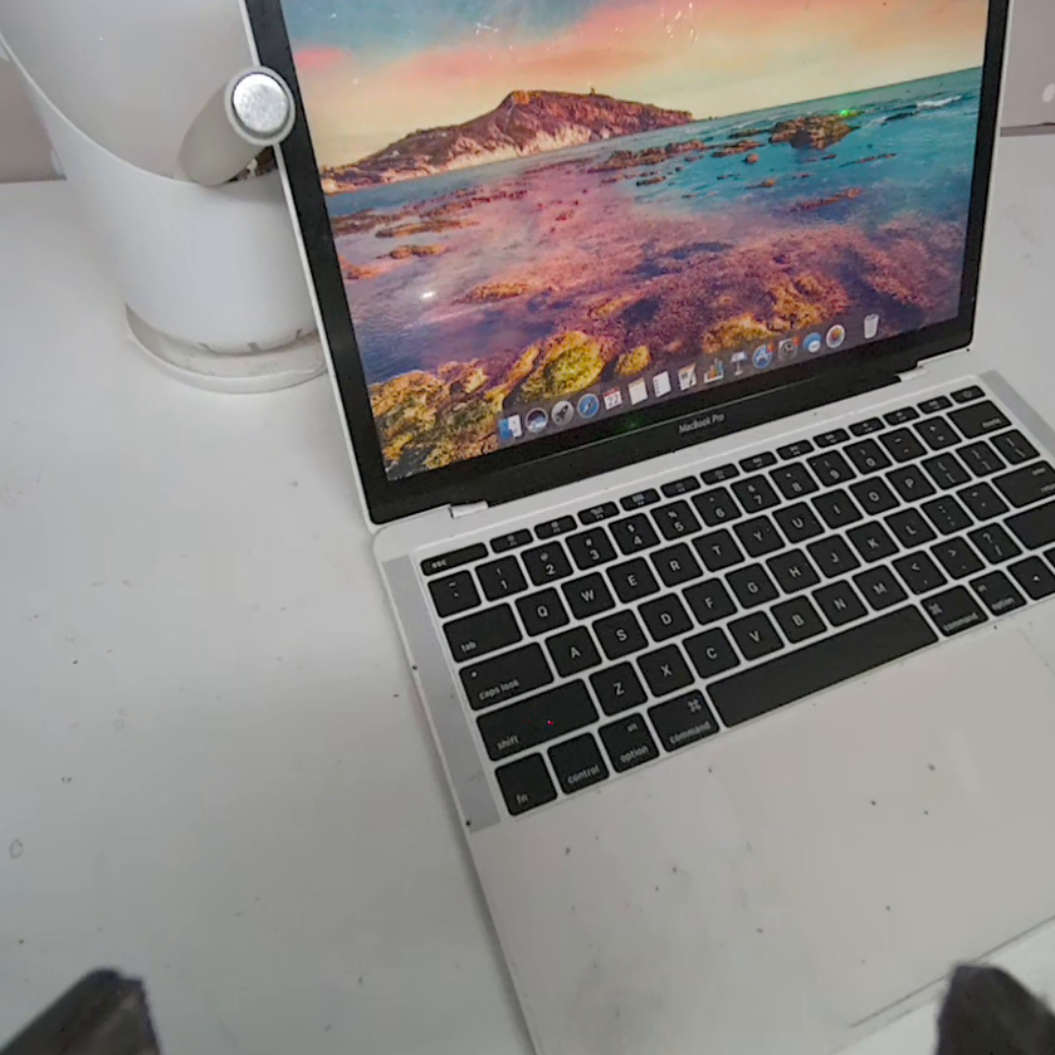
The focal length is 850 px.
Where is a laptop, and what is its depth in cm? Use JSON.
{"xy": [643, 55], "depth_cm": 29.4}
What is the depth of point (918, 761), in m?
0.296
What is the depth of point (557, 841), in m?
0.275
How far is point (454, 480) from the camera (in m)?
0.338
